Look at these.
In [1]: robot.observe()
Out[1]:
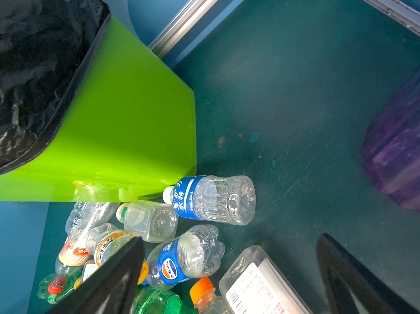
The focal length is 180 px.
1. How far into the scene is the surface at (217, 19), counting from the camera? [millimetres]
I'd estimate 427 mm.
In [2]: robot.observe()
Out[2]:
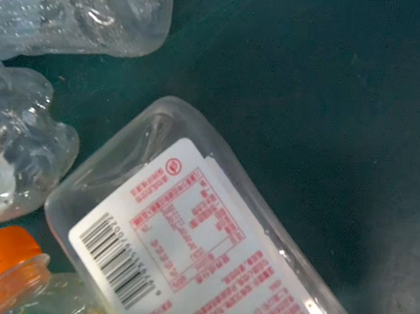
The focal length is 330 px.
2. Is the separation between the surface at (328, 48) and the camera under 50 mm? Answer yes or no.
No.
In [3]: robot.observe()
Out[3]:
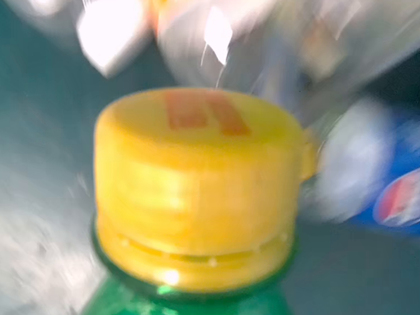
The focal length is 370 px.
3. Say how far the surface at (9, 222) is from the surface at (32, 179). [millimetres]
Roughly 28 mm in a straight line.
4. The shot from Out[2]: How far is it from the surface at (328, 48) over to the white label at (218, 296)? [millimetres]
I get 100 mm.
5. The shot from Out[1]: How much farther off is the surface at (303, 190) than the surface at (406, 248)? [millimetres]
I'd say 68 mm.
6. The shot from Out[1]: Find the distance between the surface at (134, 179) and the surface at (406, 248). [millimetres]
Close to 331 mm.
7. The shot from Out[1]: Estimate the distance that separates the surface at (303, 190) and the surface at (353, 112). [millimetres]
Just about 116 mm.
